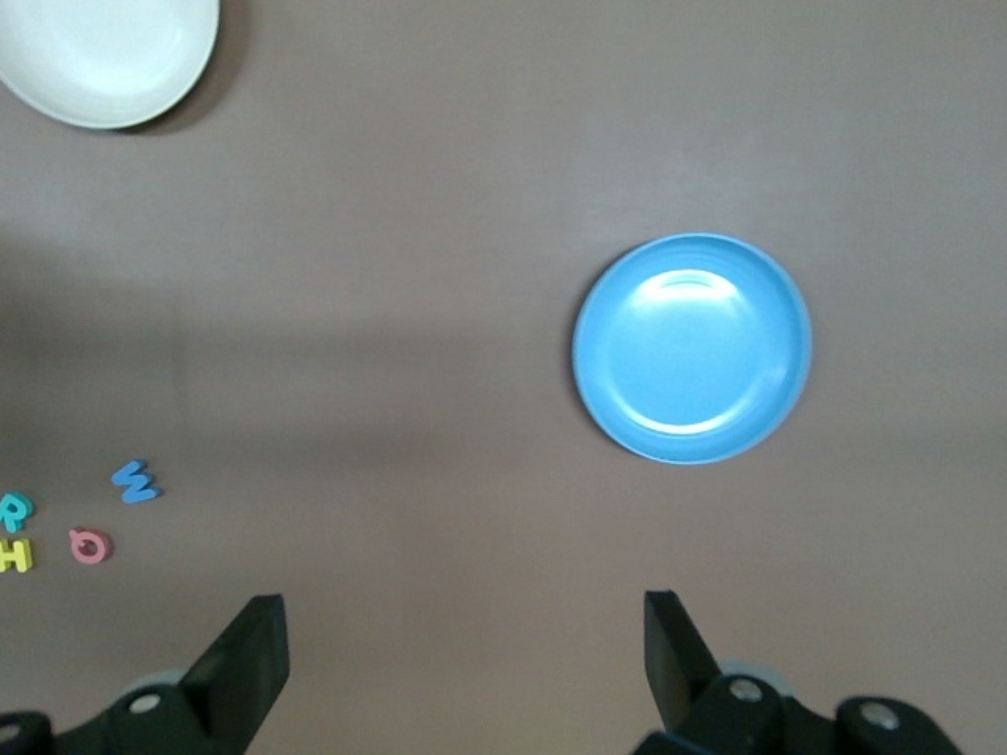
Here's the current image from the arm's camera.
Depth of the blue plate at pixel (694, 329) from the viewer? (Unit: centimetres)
Approx. 52.8 centimetres.
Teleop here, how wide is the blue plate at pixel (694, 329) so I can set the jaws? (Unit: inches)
Approx. 7.9 inches.
